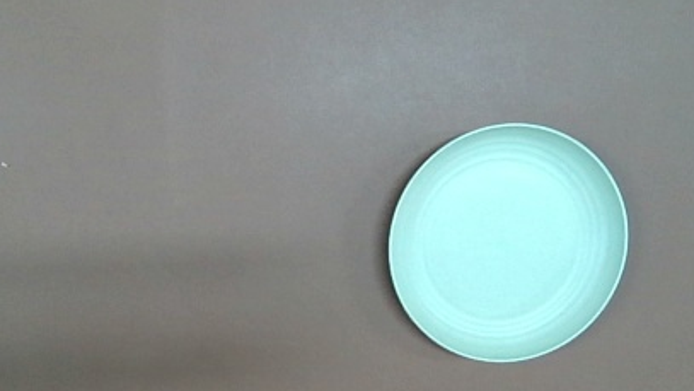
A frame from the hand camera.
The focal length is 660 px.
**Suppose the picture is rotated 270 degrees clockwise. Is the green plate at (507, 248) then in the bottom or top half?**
top

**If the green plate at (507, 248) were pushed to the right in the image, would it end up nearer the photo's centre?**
no

